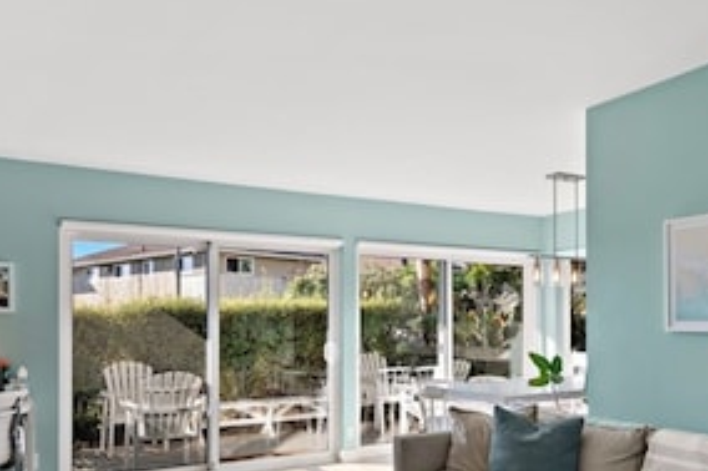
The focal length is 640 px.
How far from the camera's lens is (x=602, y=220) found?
11.8 ft

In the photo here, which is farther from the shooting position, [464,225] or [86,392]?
[464,225]

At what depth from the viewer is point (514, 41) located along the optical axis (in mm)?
2915

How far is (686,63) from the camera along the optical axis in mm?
3172

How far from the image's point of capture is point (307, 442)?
220 inches

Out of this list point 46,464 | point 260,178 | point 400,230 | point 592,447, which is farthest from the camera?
point 400,230

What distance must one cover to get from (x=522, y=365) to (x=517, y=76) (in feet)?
14.9

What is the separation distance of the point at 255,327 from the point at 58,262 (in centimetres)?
163

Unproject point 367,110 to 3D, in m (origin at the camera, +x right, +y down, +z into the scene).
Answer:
(0.08, -0.67, 3.73)

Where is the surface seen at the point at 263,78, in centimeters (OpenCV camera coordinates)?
(-44, -73, 325)

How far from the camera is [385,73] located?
323 cm

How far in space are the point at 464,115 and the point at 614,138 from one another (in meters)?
0.83

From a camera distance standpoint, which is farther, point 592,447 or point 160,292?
point 160,292

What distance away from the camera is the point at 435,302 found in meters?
6.46

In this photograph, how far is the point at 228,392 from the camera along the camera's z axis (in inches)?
206

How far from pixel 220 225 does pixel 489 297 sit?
3085mm

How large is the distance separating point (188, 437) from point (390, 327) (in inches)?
85.7

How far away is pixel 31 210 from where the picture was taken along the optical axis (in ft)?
15.0

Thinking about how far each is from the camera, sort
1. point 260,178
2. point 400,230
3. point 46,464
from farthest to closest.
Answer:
point 400,230
point 260,178
point 46,464

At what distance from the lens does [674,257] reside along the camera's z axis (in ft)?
10.4

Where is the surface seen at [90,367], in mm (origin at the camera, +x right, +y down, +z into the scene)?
(-1977, 1013, 4691)

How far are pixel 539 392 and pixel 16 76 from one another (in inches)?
151

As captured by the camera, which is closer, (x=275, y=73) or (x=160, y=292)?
(x=275, y=73)
